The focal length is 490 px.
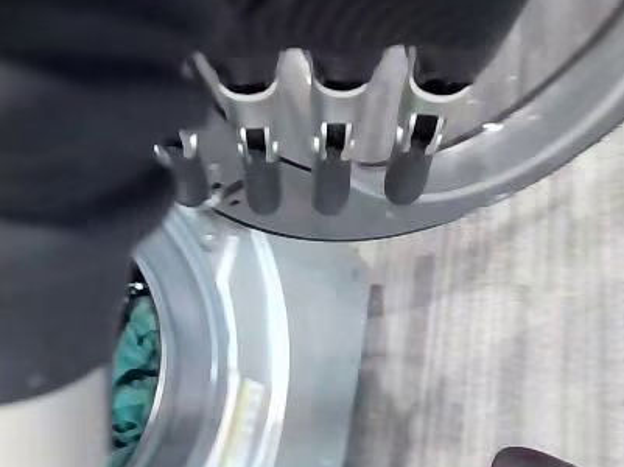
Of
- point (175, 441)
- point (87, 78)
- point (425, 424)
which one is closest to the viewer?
point (87, 78)

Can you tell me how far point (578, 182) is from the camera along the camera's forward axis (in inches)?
25.93

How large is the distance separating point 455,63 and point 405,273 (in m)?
0.634

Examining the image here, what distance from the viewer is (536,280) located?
2.053 feet

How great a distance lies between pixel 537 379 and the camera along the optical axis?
567 mm

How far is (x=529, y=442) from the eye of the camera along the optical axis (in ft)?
1.760

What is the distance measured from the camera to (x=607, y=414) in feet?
1.682

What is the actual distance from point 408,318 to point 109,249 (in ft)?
2.181

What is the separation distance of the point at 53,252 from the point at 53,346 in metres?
0.016

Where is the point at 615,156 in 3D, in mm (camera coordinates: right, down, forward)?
(394, -98, 648)

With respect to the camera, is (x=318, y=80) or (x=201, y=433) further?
(x=201, y=433)

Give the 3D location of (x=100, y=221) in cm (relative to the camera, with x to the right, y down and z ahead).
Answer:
(-2.8, -0.1, 6.7)

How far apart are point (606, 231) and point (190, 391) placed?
531 mm

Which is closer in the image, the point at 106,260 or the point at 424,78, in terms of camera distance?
the point at 106,260

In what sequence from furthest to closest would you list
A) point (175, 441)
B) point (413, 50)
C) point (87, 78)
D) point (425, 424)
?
point (425, 424)
point (175, 441)
point (413, 50)
point (87, 78)

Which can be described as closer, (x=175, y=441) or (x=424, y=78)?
(x=424, y=78)

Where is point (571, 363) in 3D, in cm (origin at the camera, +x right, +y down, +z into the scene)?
(30.9, 15.4, 55.6)

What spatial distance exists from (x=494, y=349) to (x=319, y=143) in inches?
20.34

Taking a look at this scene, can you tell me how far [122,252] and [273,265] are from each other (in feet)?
1.450

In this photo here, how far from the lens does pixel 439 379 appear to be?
630 mm

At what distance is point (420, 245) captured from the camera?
74.7 centimetres

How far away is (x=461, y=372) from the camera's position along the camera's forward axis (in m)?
0.619

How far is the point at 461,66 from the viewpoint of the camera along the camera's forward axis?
0.421 ft
